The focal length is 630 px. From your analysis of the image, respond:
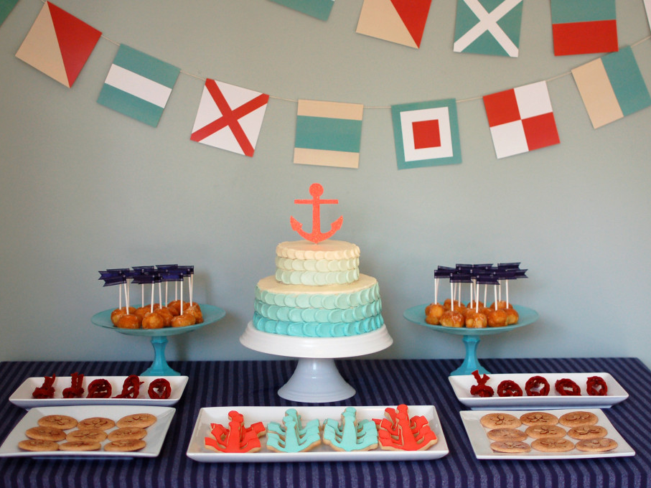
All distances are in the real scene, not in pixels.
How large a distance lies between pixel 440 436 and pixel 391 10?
103 cm

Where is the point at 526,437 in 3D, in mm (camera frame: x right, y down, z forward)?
(371, 357, 1170)

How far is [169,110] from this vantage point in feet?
5.19

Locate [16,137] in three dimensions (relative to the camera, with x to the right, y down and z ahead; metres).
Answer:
(-0.77, -0.27, 1.56)

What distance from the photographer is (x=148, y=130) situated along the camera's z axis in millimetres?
1581

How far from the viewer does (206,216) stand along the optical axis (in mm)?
1613

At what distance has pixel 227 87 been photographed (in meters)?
1.58

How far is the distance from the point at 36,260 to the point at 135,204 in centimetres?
29

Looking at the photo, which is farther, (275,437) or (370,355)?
(370,355)

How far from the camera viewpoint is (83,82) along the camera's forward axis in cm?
156

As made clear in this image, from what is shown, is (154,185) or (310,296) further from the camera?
(154,185)

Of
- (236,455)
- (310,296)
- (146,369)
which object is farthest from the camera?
(146,369)

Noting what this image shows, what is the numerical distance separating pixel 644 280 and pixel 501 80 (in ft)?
2.13

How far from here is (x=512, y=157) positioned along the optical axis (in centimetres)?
164

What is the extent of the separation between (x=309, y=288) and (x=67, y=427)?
54 cm

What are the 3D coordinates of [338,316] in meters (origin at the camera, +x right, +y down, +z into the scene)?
(0.03, 0.15, 1.28)

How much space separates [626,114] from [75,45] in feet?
4.57

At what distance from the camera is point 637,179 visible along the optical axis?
1.65 meters

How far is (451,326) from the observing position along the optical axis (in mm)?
1409

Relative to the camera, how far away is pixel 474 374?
4.46ft

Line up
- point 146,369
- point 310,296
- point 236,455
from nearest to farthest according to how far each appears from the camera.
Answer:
point 236,455
point 310,296
point 146,369

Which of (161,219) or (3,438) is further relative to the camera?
(161,219)

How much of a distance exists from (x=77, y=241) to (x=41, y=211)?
115mm
